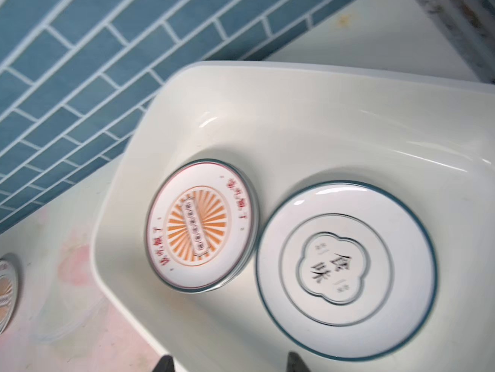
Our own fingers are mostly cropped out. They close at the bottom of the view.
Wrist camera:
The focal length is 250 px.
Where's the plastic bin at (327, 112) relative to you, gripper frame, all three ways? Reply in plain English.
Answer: It needs 0.127 m right, 0.056 m up and 0.271 m forward.
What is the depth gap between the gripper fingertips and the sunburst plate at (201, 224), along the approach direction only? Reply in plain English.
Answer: Roughly 0.263 m.
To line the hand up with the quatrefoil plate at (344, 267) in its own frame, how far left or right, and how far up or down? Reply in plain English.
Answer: The in-plane displacement from the gripper axis to the quatrefoil plate at (344, 267) amounts to 0.138 m right and 0.090 m down.
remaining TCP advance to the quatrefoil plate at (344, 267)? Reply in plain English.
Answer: Around 0.175 m to go.
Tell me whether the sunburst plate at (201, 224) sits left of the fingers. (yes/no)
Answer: Yes
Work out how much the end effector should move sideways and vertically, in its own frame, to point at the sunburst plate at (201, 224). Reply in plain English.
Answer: The sideways and vertical offset from the gripper's axis to the sunburst plate at (201, 224) is 0.033 m left and 0.085 m down.
